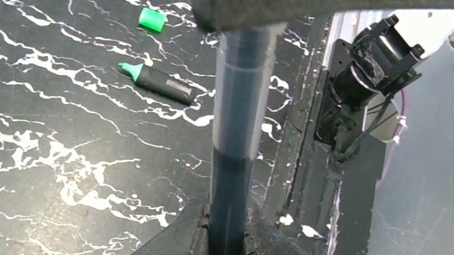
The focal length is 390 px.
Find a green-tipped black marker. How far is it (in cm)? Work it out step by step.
Position in the image: (149, 78)
Opposite edges: (119, 64), (194, 98)
Size in the image = √((194 - 119)² + (98 - 64)²) = 82 px
Actual size ≈ 10.0 cm
Distance = focal length · actual size / size in the image = 390 · 10.0 / 82 = 47.6 cm
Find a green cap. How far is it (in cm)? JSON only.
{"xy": [151, 17], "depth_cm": 52.0}
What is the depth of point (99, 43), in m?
0.491
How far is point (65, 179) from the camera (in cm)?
41.2
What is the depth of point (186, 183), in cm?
45.7
